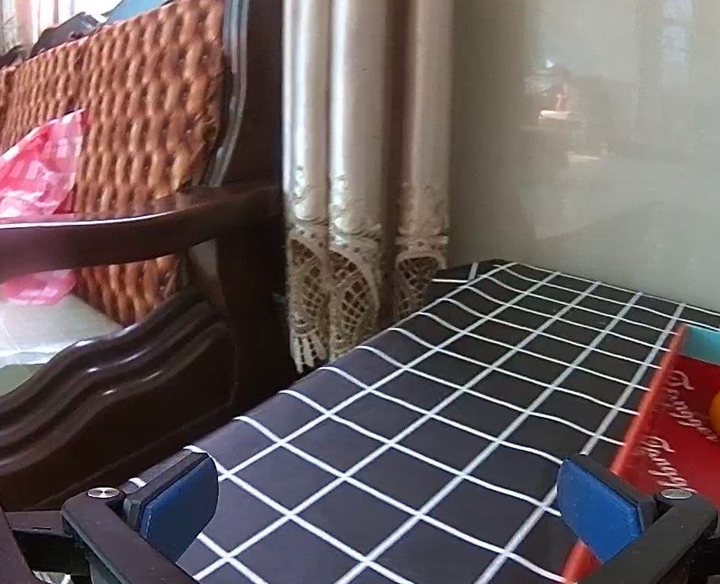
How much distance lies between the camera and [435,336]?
1.463 ft

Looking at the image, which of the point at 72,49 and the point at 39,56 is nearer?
the point at 72,49

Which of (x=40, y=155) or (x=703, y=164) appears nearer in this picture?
(x=703, y=164)

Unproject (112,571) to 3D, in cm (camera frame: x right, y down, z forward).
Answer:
(-3.5, 3.9, 7.0)

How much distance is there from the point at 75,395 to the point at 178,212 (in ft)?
0.76

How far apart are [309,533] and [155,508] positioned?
163 millimetres

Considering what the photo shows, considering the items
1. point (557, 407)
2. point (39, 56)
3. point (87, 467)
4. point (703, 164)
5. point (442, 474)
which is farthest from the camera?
point (39, 56)

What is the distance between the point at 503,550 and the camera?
231 mm

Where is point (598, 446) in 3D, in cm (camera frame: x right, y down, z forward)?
(13.5, 8.7, 30.3)

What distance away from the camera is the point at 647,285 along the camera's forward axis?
0.57 metres

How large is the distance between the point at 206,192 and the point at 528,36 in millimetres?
413

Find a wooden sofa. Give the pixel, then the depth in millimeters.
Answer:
(79,219), 506 millimeters

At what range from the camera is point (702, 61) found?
47.6 cm

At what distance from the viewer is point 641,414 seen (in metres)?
0.23

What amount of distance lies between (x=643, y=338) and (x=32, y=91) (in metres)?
1.32

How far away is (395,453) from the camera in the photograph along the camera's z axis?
30.5 centimetres

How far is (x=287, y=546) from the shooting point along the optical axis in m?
0.24

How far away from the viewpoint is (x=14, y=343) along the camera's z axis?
621 millimetres
